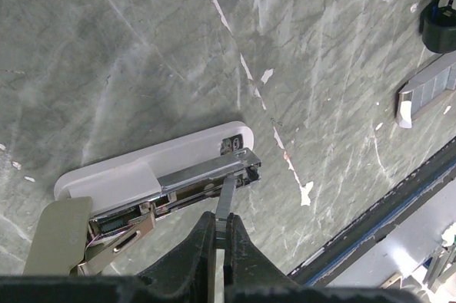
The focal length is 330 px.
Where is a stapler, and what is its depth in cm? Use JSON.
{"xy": [124, 192], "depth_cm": 14.8}
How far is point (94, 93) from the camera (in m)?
0.14
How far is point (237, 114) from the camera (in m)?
0.19
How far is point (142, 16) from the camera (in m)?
0.13
